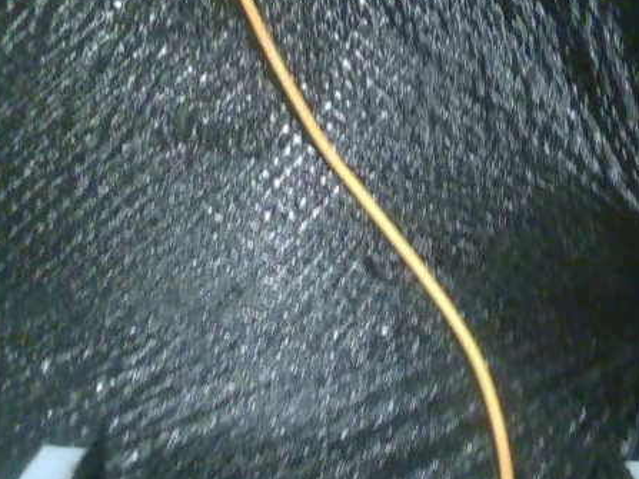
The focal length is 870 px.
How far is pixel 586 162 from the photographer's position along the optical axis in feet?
1.633

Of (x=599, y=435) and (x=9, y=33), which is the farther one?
(x=9, y=33)

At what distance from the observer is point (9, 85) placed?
488mm

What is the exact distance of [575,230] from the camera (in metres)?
0.486

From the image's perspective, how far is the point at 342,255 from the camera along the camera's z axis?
1.551 ft

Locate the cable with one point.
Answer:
[388,228]

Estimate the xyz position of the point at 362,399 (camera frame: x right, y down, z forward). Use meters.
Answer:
(0.022, 0.083, 0.448)

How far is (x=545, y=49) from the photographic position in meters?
0.513

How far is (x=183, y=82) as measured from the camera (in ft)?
1.625

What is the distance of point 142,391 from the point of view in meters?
0.444

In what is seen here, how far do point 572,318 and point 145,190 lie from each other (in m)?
0.242

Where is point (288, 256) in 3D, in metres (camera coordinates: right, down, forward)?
(-0.017, 0.009, 0.470)

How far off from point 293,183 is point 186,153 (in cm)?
6.1

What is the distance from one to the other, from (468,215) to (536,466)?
14.0 cm

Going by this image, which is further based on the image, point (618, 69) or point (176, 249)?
point (618, 69)

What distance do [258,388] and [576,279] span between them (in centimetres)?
18.5

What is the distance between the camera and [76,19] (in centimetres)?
50.1

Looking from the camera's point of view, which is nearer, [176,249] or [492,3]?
[176,249]
